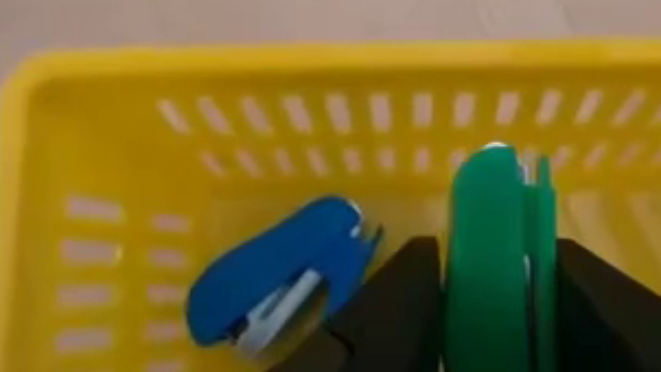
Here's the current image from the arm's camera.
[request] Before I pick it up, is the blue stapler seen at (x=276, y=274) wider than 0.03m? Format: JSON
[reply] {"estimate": false}
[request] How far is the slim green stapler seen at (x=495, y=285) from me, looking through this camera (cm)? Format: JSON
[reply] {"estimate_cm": 9.2}
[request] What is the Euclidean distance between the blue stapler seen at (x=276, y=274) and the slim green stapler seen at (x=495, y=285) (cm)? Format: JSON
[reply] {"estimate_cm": 6.3}
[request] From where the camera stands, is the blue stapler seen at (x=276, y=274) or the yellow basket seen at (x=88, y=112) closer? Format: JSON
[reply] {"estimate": "yellow basket"}
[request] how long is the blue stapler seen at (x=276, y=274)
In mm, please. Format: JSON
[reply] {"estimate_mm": 39}
